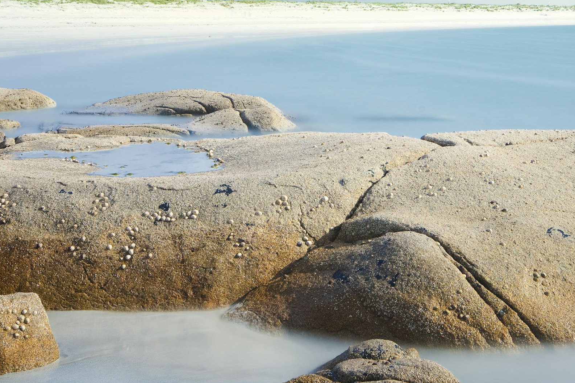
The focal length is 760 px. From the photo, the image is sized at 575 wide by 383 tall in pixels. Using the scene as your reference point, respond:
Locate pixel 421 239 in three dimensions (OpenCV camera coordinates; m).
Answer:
(0.83, 0.30, 4.70)

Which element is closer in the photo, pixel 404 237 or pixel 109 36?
pixel 404 237

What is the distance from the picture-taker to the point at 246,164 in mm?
6307

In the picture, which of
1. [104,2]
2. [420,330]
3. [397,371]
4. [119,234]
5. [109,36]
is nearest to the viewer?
[397,371]

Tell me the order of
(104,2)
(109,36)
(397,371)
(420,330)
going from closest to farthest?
(397,371) < (420,330) < (109,36) < (104,2)

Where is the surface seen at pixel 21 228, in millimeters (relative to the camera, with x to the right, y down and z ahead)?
(-1643, 233, 5321)

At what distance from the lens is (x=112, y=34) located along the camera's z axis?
97.8ft

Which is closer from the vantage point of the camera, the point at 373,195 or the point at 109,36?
the point at 373,195

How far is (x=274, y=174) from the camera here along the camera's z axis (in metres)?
5.56

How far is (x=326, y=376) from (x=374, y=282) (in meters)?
0.91

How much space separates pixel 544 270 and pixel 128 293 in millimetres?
2595

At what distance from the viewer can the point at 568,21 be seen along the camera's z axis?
74099 mm

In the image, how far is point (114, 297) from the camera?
511cm

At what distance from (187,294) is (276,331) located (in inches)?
26.2

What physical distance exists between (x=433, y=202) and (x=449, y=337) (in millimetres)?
1126

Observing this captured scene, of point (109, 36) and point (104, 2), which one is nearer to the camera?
point (109, 36)

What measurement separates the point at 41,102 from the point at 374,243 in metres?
10.1

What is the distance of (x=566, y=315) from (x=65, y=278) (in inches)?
122

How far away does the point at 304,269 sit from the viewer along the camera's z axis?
5.00 meters

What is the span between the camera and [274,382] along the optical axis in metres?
4.24

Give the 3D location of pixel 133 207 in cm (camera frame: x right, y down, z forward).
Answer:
(-97, 10, 531)

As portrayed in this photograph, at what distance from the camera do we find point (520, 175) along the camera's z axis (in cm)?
541

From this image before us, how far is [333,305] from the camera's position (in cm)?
469
